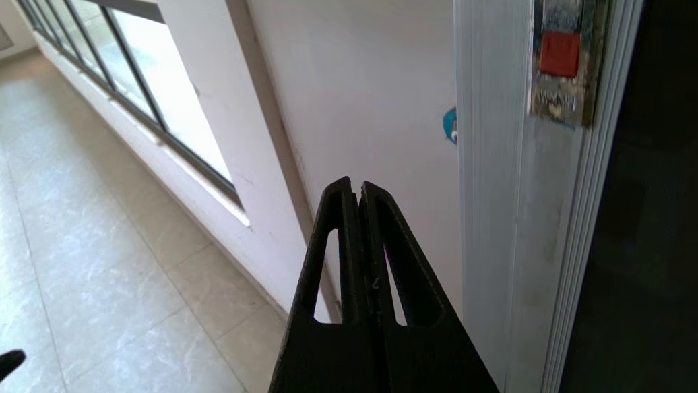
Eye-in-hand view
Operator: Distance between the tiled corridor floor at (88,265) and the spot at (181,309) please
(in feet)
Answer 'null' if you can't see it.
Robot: 2.7
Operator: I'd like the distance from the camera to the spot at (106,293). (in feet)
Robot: 7.1
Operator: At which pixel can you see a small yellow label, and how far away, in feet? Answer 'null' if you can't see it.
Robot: null
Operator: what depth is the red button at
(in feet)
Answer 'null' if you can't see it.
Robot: 0.5
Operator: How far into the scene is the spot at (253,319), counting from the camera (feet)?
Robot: 6.1
